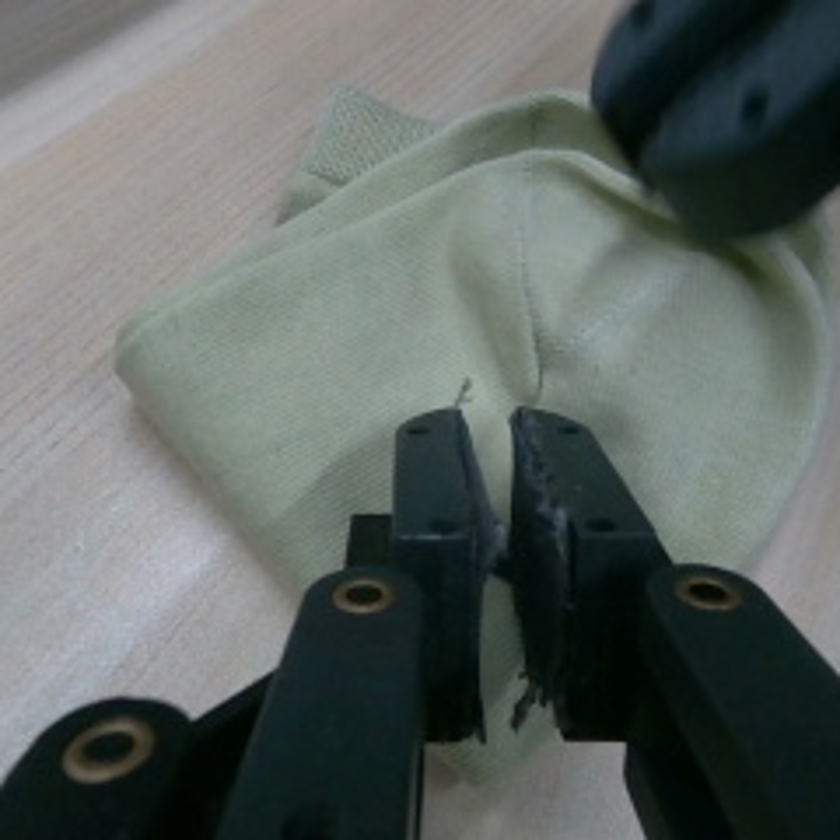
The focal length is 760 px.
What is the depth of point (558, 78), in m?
0.172
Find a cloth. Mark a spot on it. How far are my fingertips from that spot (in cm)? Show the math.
Where the fingertips would meet: at (492, 470), depth ≈ 11.4 cm
Cloth: at (474, 260), depth ≈ 11.9 cm
Forward = object depth - fingertip depth = 11.9 - 11.4 = 0.5 cm
Right of the fingertips ≈ -0.2 cm
Down from the fingertips ≈ -3.2 cm
Straight-line distance = √(forward² + right² + down²) = √(0.5² + (-0.2)² + (-3.2)²) = 3.2 cm
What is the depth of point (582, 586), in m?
0.069
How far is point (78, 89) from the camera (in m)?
0.152
